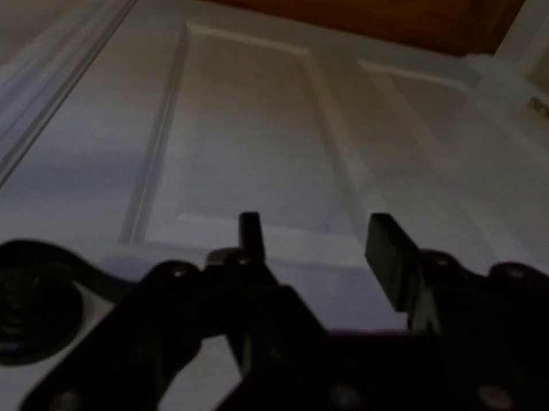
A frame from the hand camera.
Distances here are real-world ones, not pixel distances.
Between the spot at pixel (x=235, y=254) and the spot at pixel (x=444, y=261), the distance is 6 cm.
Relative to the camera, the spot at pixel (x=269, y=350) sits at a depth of 9 cm.
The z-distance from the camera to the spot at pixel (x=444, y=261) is 13 cm.
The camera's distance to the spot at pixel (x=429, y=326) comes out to 11 cm.
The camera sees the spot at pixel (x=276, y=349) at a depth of 8 cm.
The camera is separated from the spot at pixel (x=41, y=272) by 21 cm.
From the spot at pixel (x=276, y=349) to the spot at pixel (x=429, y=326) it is 4 cm.
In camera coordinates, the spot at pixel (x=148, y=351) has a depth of 9 cm.
